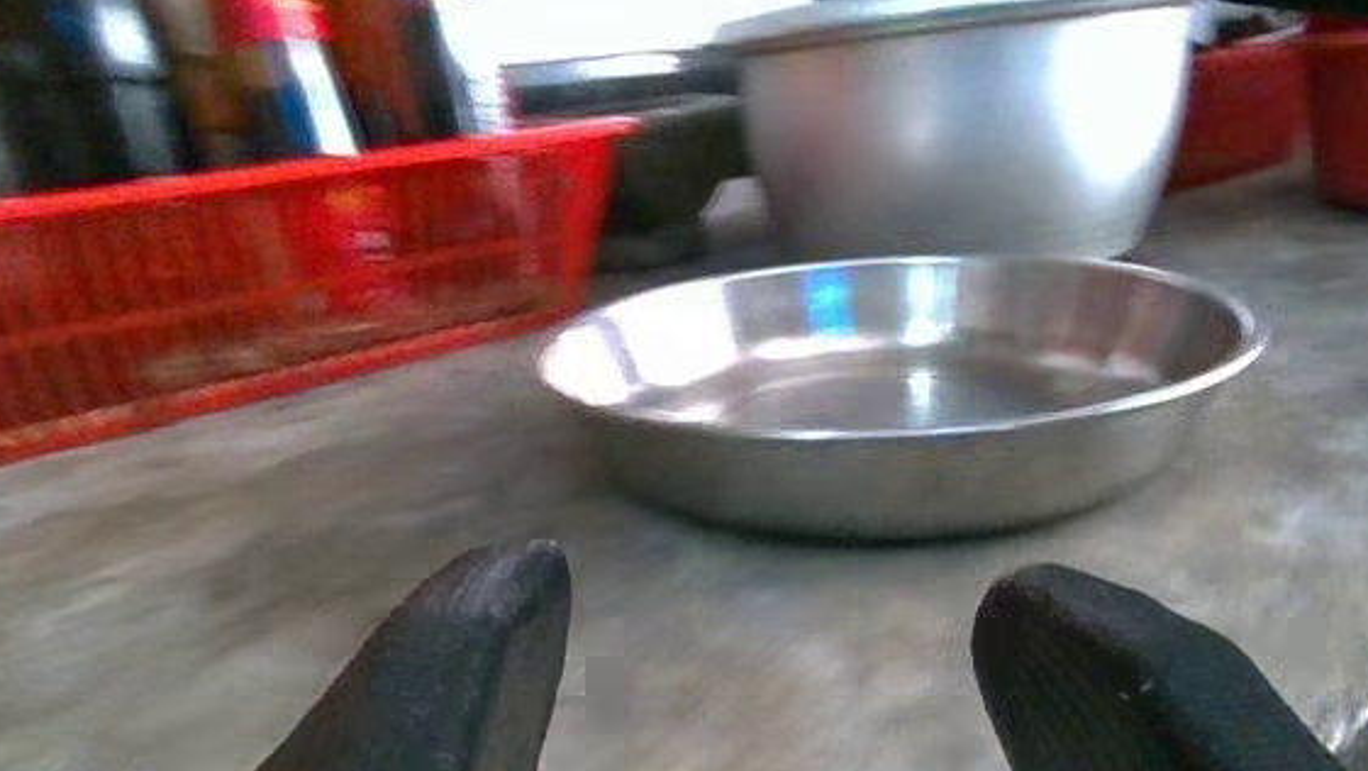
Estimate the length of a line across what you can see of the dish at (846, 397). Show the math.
True span ≈ 14.4 cm
Edge pixels: (562, 397), (1210, 397)
Span in pixels = 1210 − 562 = 648 px
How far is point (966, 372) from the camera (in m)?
0.315
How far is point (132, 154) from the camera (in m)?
0.365
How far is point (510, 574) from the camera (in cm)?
8.9
